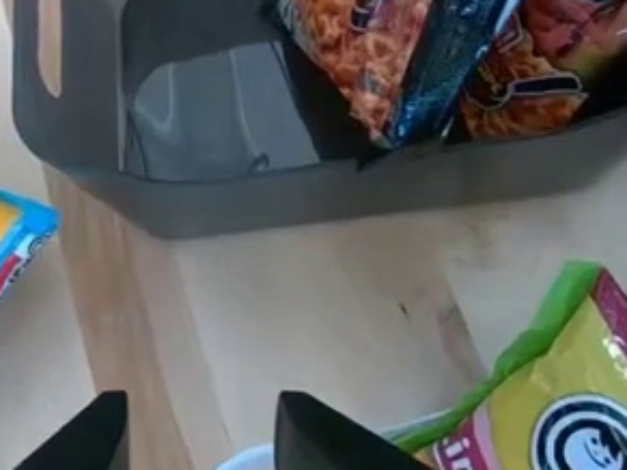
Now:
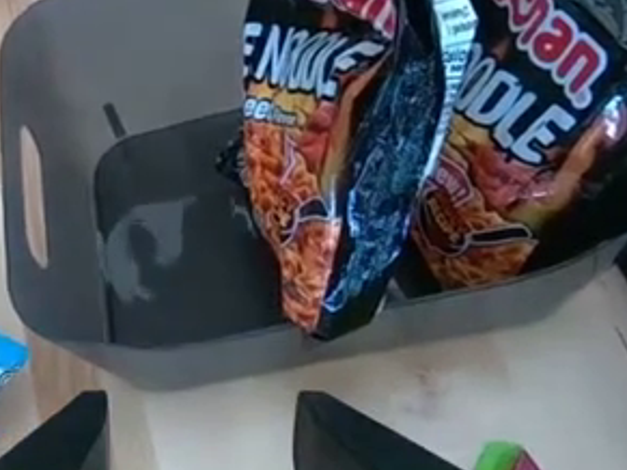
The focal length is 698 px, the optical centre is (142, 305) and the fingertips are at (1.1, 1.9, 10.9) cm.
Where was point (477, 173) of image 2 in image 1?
[529, 11]
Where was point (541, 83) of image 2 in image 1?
out of view
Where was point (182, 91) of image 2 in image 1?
out of view
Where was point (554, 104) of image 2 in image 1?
out of view
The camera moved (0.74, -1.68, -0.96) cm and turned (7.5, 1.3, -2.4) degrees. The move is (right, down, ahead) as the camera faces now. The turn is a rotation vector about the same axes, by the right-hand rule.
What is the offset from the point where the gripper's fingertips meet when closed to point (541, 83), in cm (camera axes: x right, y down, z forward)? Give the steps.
Same point in image 1: out of view, so can't triangulate
Depth by eye ~ 18.4 cm
Right of the camera ~ 10.7 cm
Down from the camera ~ -5.9 cm
From the fingertips = (right, down, depth) - fingertips = (10.7, -5.9, 18.4) - (1.1, 1.9, 10.9) = (9.6, -7.8, 7.5) cm
Would closing now pinch that exact spot? no
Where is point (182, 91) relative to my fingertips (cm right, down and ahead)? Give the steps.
Same point in image 1: out of view, so can't triangulate
Depth by eye ~ 30.5 cm
Right of the camera = (x - centre x) * depth / focal length = (182 - 142) * 30.5 / 698 = 1.7 cm
Down from the camera = (y - centre y) * depth / focal length = (91 - 305) * 30.5 / 698 = -9.4 cm
From the fingertips = (right, down, depth) - fingertips = (1.7, -9.4, 30.5) - (1.1, 1.9, 10.9) = (0.6, -11.3, 19.6) cm
Would closing now pinch that exact spot? no
